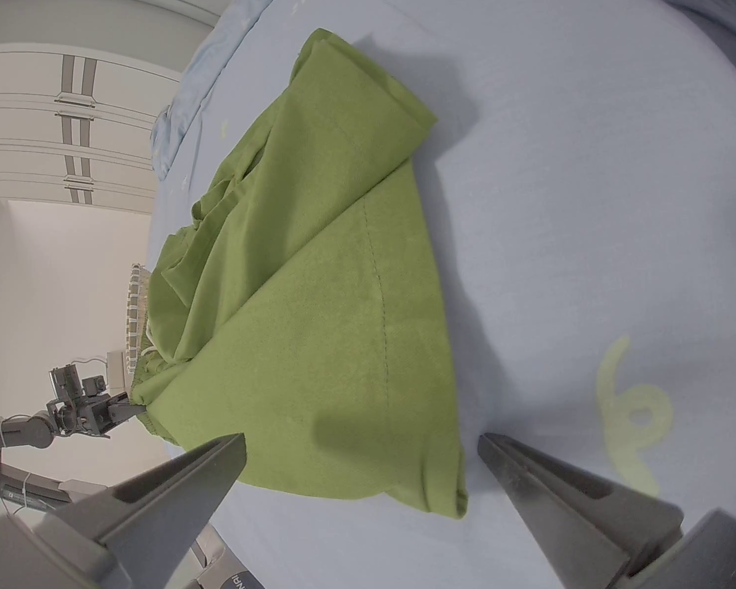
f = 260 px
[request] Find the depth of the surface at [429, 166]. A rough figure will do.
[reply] Roughly 9 centimeters.
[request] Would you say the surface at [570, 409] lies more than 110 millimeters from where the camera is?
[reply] No.
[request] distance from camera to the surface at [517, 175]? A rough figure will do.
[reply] Roughly 7 centimeters.
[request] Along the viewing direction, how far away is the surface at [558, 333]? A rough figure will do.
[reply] Roughly 6 centimeters.
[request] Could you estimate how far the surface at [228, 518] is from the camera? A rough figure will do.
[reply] Roughly 21 centimeters.
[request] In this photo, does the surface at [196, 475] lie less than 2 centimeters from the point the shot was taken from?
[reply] No.
